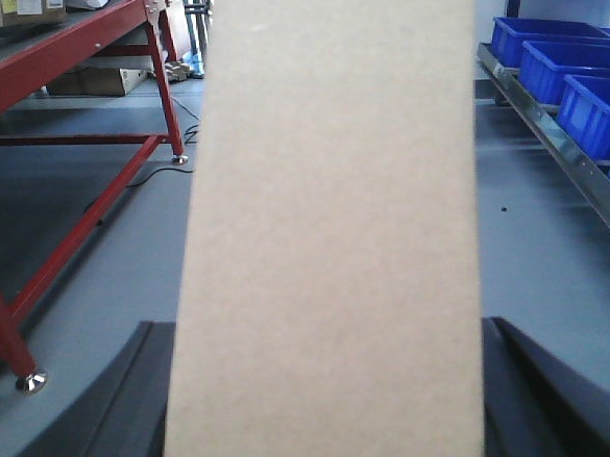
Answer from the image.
**Question:** What's the camera depth reading for the plain tan cardboard box located at [331, 231], in inches? Answer in JSON.
**Answer:** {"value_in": 3.1}

**Question:** Which is farther away in this picture, the red-framed conveyor located at [54, 53] or the surface at [411, 234]? Answer in JSON.
**Answer:** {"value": "red-framed conveyor located at [54, 53]"}

**Question:** Find the distance between the surface at [259, 161] and the camera. Answer in inches. Answer in JSON.
**Answer:** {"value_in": 3.2}

**Question:** Compute the depth of the surface at [343, 196] in camera coordinates. Answer in inches. Answer in JSON.
**Answer:** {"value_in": 3.1}

